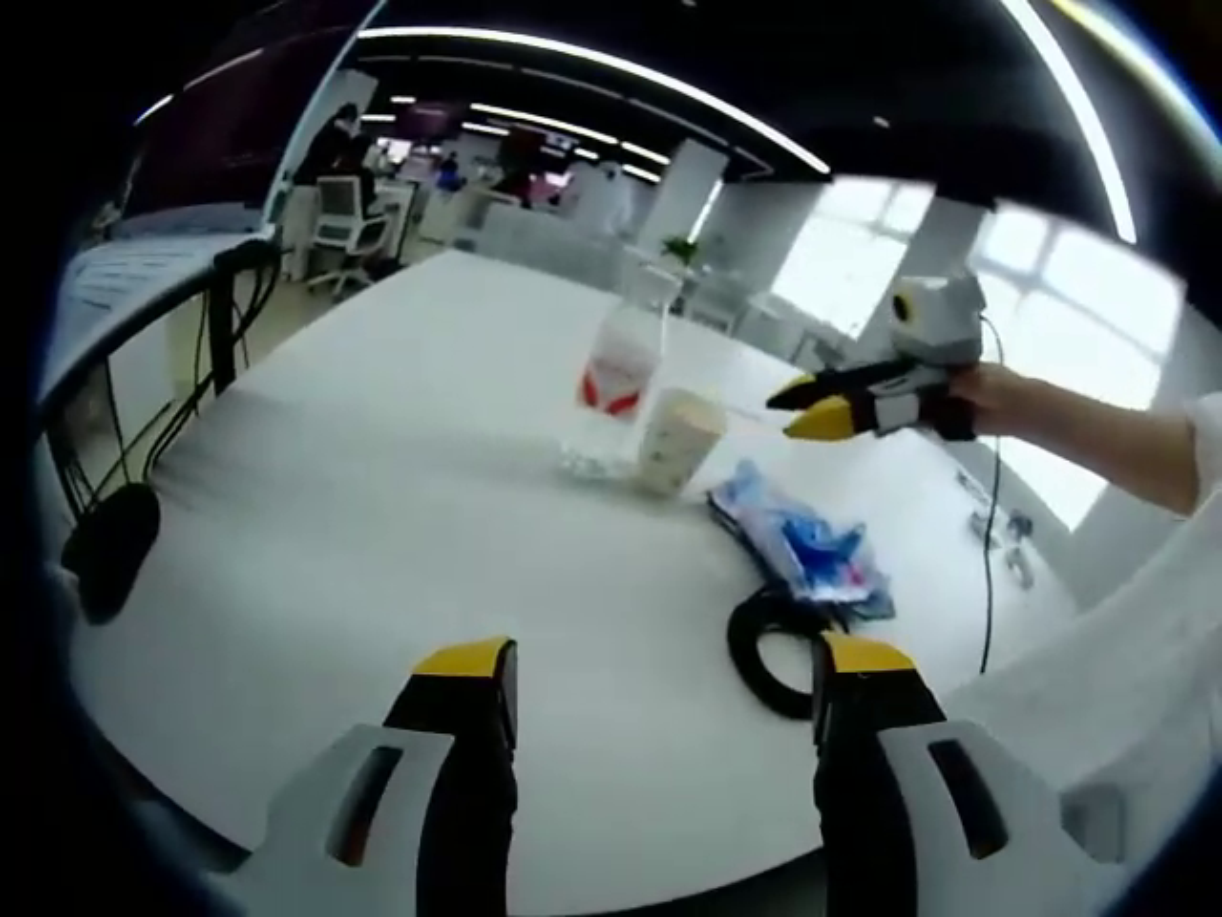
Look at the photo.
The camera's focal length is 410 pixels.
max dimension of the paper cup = 10 cm
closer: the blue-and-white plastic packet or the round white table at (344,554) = the round white table
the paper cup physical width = 6 cm
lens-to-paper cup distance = 33 cm
